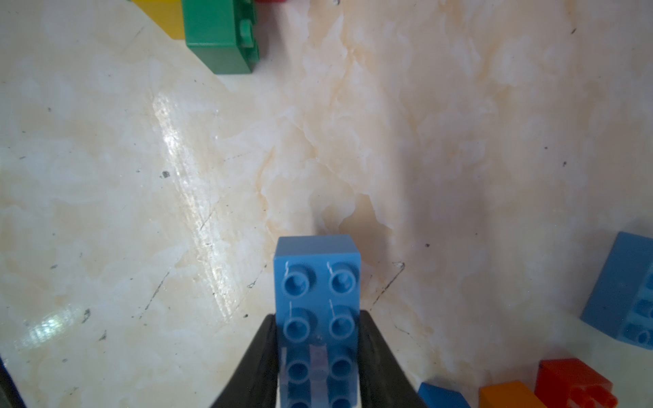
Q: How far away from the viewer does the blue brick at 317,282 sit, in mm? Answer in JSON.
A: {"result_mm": 82}
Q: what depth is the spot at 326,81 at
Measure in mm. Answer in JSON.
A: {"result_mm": 124}
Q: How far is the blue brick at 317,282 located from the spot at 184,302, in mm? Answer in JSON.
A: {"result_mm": 97}
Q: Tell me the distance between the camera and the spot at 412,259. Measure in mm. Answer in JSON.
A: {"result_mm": 144}
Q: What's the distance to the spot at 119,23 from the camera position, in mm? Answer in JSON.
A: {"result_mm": 111}
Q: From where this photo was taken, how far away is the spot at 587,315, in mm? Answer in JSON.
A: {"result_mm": 161}
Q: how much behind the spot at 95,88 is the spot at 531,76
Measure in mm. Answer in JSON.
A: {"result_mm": 21}
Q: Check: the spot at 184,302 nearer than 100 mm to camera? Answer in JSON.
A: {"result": false}
